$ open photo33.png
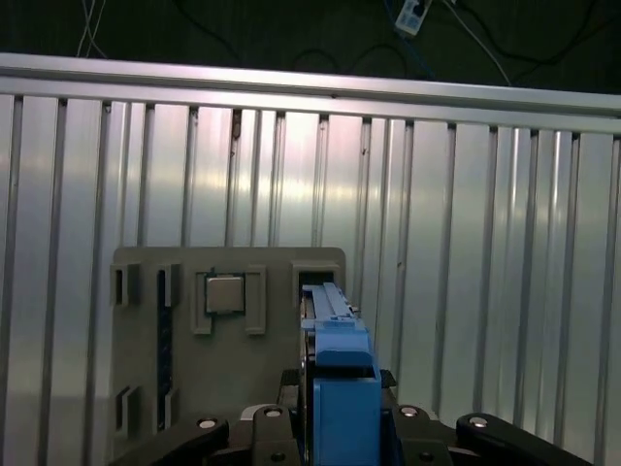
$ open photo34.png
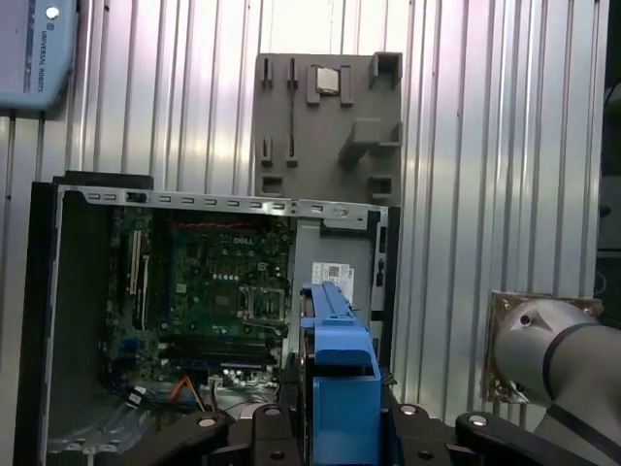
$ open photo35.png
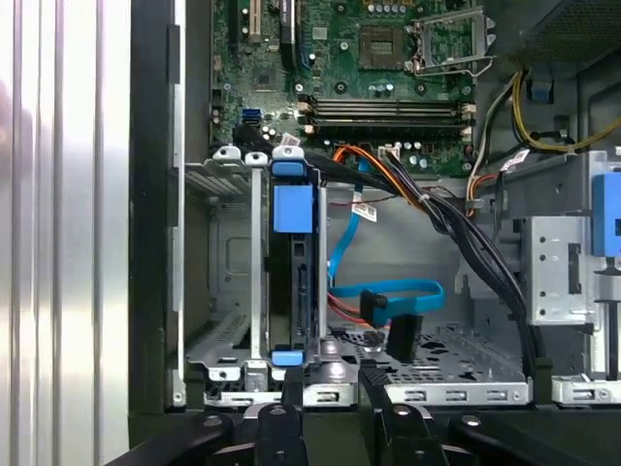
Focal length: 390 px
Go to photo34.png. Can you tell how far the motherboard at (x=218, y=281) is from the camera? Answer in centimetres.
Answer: about 53.0 cm
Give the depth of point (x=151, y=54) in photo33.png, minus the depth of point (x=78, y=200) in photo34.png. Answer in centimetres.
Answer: 78.5 cm
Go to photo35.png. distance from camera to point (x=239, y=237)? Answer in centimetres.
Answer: about 37.2 cm
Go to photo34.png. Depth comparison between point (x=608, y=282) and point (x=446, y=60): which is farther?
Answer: point (x=608, y=282)
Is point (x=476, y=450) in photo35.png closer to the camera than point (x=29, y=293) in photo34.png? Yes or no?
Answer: yes
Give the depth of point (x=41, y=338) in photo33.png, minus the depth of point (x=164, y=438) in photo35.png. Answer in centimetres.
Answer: 24.4 cm
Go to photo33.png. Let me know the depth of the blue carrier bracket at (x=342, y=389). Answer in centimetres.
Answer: about 12.1 cm
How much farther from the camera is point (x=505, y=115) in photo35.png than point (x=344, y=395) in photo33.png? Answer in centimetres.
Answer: 24.6 cm
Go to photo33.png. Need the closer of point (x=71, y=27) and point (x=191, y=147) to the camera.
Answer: point (x=191, y=147)
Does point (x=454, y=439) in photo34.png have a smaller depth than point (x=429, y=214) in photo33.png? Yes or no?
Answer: yes
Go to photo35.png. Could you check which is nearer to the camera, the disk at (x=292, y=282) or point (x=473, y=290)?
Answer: the disk at (x=292, y=282)
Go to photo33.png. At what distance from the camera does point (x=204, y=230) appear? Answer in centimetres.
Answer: about 34.9 cm
